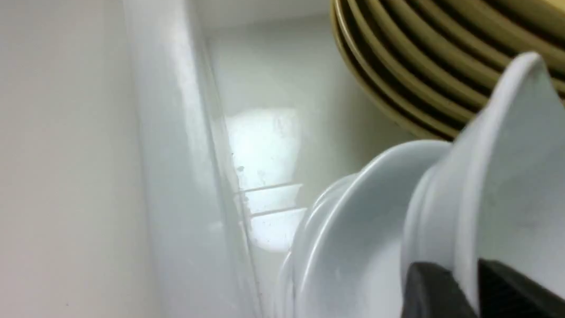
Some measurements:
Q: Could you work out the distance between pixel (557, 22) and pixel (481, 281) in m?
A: 0.126 meters.
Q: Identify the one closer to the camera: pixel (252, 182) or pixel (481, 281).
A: Pixel (481, 281).
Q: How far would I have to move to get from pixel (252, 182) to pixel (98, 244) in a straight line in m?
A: 0.108 meters.
